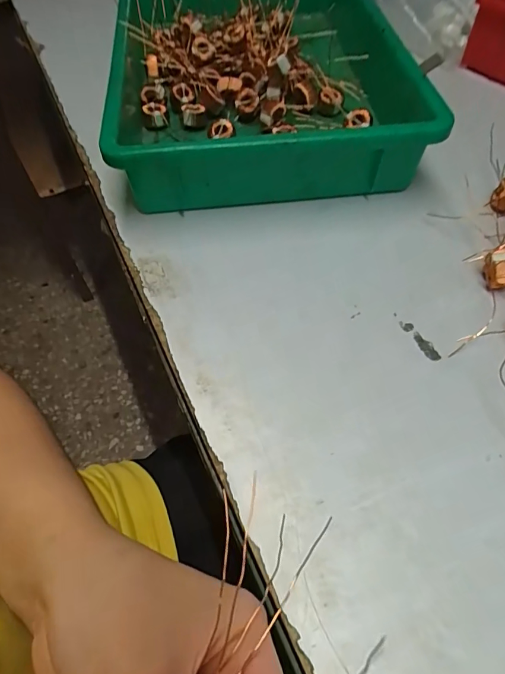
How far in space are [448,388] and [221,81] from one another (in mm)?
341

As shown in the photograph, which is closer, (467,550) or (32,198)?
(467,550)

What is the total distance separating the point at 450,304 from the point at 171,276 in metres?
0.193

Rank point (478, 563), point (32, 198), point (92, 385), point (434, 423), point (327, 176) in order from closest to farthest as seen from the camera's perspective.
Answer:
point (478, 563)
point (434, 423)
point (327, 176)
point (92, 385)
point (32, 198)

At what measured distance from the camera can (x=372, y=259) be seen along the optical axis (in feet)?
1.016

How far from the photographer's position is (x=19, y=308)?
1.210 metres

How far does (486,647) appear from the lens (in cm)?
18.1

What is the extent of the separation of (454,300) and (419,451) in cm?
11.1

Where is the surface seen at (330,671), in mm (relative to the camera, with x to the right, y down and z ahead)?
(33, 142, 176)

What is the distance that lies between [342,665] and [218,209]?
0.301 m

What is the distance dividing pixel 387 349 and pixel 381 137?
0.144m

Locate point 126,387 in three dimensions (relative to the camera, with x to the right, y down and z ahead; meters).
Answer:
(-0.315, 0.126, 1.064)

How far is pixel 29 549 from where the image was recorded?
0.172 m

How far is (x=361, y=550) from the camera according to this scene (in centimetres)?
20.3

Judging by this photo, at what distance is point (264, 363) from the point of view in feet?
0.879

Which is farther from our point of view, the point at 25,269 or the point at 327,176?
the point at 25,269

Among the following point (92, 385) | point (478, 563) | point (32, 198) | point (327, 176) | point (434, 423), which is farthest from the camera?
point (32, 198)

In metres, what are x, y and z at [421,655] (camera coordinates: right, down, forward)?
(0.073, 0.137, 0.179)

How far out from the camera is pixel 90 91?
0.730m

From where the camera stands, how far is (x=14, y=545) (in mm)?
177

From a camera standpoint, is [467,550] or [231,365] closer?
[467,550]

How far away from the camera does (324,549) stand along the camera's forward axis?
20.3 centimetres

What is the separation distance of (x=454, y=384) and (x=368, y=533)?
0.342 ft
